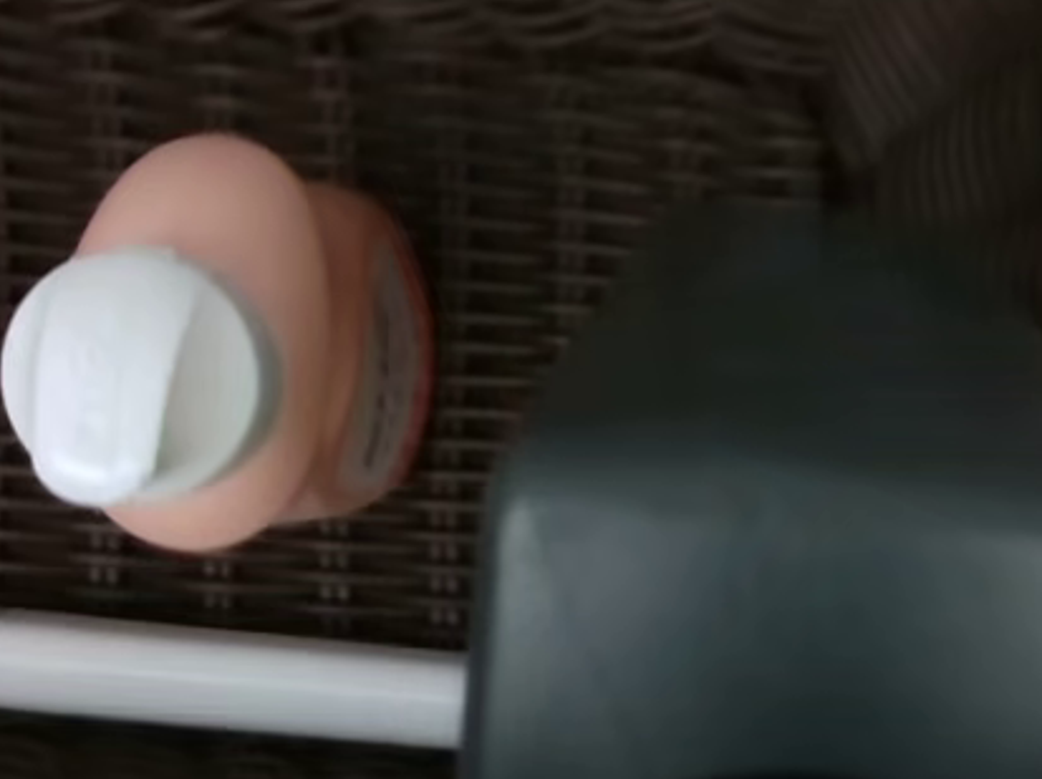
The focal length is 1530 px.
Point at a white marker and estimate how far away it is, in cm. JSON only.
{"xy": [185, 681], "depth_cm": 26.0}
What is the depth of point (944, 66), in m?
0.245
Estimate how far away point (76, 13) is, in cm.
27.4
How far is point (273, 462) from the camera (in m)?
0.184
